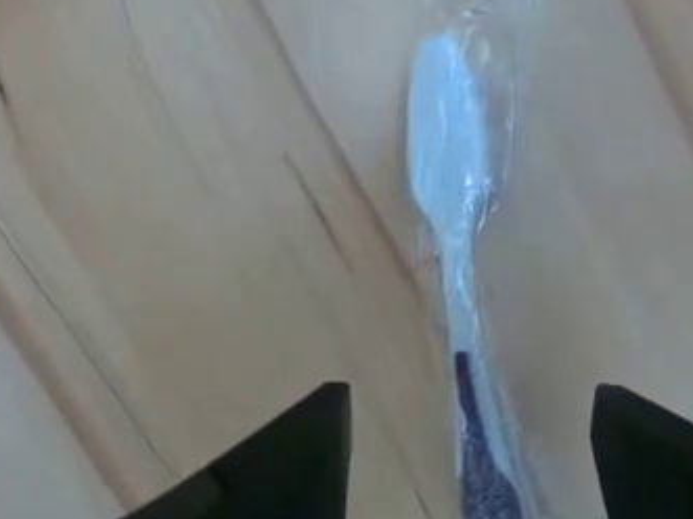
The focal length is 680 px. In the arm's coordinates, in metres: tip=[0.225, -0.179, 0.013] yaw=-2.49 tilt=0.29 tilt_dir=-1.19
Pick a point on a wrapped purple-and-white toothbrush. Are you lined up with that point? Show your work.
Wrapped purple-and-white toothbrush: pixel (467, 335)
Where the gripper would land: (453, 378)
Gap right in the picture ≈ 0.002 m
Gap up in the picture ≈ 0.008 m
Picture right, in the arm's axes = (cos(yaw), sin(yaw)) = (cos(-2.49), sin(-2.49)) = (-0.795, -0.606)
Picture up, in the arm's axes = (-sin(yaw), cos(yaw)) = (0.606, -0.795)
Move = gap right · picture right + gap up · picture up = 0.002 · (-0.795, -0.606) + 0.008 · (0.606, -0.795) = (0.003, -0.008) m
Target = tip + move = (0.225, -0.179) + (0.003, -0.008) = (0.228, -0.187) m
Length of the move = √(0.003² + (-0.008)²) = 0.009 m
Lined up (within 0.02 m)? 0.009 < 0.02, so yes
